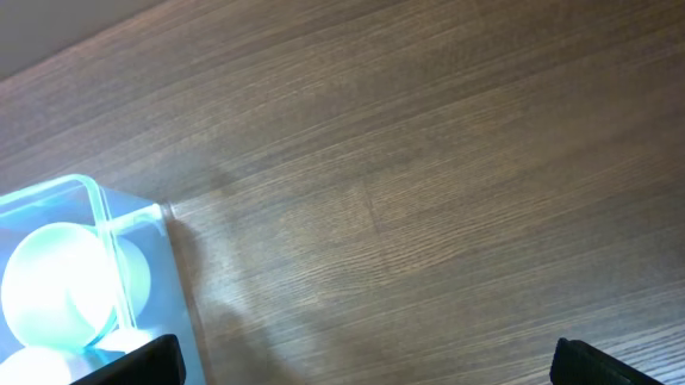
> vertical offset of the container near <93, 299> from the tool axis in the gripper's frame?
Down: 172mm.
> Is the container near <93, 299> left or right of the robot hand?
Left.
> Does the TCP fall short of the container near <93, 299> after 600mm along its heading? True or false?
False.
